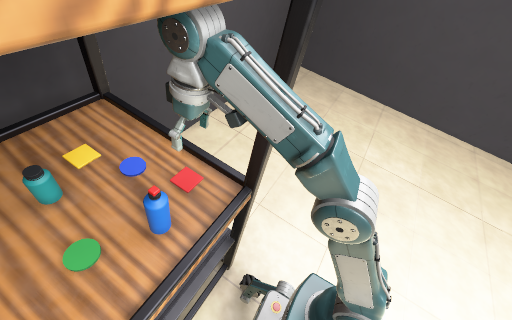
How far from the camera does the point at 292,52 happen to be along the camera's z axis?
0.55m

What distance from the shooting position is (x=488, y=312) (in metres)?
1.73

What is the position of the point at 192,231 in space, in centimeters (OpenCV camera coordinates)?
(-20.8, 23.4, 80.4)

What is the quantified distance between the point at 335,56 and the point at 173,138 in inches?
141.12

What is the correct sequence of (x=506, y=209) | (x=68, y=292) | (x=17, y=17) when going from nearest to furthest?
(x=17, y=17), (x=68, y=292), (x=506, y=209)

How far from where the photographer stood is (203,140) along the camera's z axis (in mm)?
2318

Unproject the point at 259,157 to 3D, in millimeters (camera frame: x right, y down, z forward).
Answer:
(11, -8, 804)

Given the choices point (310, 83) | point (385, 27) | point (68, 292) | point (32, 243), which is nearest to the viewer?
point (68, 292)

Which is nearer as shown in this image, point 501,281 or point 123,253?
point 123,253

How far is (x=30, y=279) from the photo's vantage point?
0.64 m

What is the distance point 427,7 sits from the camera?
268.3 cm

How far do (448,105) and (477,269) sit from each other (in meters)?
2.04

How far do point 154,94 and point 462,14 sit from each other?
3189 mm

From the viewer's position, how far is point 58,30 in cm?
14.5

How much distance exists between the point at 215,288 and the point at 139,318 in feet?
3.20

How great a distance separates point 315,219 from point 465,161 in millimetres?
3490

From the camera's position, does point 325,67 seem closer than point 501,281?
No

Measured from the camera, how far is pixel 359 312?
1.793ft

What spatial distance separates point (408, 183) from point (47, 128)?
2.82 m

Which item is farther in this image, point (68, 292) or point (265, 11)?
point (265, 11)

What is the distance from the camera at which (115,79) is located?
1.44 metres

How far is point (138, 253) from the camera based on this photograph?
0.73 metres

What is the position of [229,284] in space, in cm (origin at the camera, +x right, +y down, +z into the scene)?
(-16.5, 77.3, 152.4)
